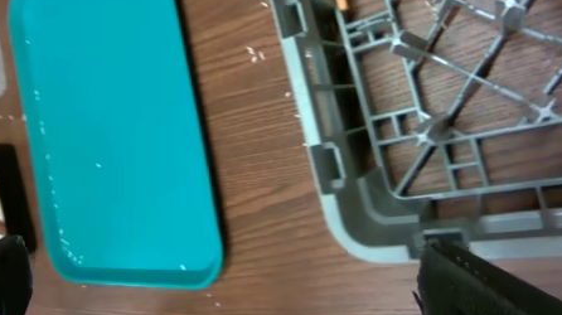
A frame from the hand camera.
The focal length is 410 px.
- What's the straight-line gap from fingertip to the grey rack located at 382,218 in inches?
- 8.7 inches
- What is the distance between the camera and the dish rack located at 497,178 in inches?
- 10.4 inches
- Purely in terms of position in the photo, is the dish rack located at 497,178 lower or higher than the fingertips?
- Higher
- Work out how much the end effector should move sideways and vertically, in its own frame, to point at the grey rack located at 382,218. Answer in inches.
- 4.3 inches to the right, 4.5 inches down
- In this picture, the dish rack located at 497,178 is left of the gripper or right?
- Right
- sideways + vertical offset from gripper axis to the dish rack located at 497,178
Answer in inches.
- 7.0 inches to the right, 3.2 inches down
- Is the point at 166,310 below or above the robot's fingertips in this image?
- Below
